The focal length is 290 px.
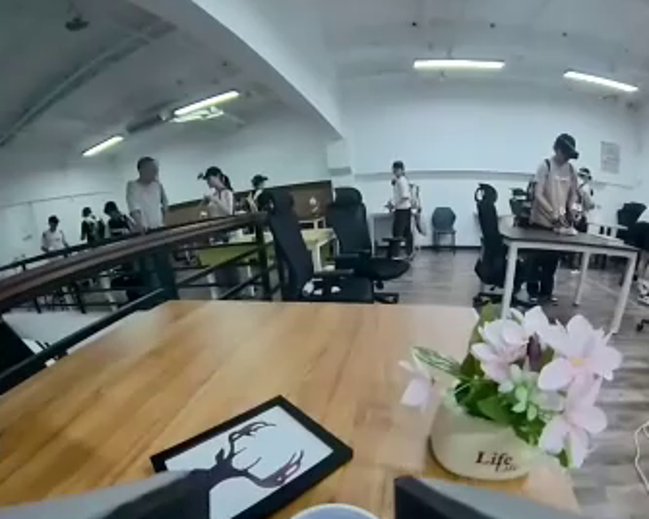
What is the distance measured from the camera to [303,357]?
0.53 m

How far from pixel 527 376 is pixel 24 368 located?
1049 mm

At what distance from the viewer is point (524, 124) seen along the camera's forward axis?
15.346ft

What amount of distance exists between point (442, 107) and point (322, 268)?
13.998 feet

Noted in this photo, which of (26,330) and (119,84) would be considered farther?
(119,84)

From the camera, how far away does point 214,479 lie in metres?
0.25

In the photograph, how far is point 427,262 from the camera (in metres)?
4.73

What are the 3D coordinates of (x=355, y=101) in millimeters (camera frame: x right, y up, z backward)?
(584, 2892, -5294)

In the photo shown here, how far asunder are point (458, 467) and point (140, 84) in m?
5.62

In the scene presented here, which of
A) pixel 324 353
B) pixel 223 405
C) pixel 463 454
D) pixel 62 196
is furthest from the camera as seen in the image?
pixel 62 196

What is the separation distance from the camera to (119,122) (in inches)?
194.98

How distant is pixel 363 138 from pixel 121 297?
4.72m

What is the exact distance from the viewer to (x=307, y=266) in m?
2.11

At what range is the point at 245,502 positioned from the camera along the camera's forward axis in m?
0.22

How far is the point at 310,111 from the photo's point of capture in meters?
3.61

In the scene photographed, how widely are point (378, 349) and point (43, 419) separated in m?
0.65

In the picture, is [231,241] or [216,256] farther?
[231,241]

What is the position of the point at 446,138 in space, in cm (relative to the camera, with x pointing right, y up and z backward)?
(214.1, 218.8, -509.0)

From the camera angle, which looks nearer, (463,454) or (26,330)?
(463,454)

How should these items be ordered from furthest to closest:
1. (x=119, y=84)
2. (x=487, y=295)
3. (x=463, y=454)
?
(x=119, y=84) > (x=487, y=295) > (x=463, y=454)

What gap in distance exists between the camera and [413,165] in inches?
208.84

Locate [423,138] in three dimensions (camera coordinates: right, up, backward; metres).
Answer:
(1.746, 2.187, -5.184)

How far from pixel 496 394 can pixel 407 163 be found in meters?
5.58
